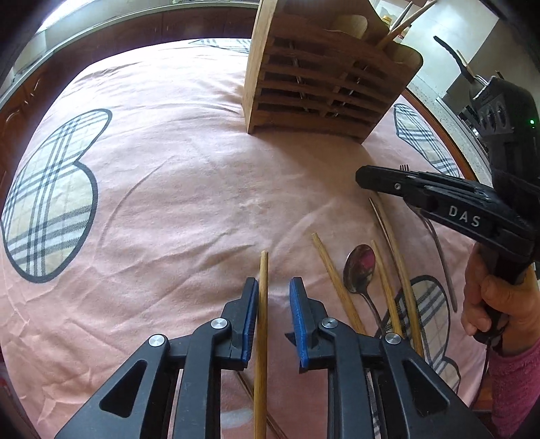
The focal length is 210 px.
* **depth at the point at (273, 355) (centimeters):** 10.8
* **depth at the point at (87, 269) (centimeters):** 10.2
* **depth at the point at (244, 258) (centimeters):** 13.1
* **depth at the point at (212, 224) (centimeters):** 13.7
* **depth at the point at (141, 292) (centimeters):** 10.6
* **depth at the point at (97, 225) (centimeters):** 11.6
